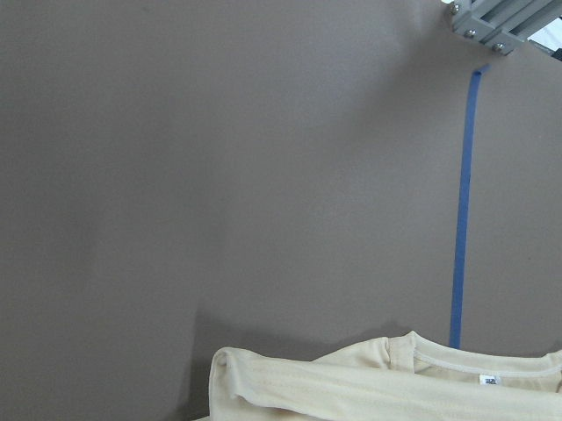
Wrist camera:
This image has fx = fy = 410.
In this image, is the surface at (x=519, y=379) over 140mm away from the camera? Yes.
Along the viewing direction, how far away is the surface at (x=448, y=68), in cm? About 36.1cm.
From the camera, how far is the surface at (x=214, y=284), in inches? The depth is 10.3in.
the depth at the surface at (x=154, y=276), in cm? Roughly 25.0cm.
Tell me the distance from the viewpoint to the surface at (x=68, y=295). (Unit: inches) 9.2in, roughly.
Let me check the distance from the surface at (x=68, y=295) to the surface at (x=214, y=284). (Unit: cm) Approximately 8.4cm.
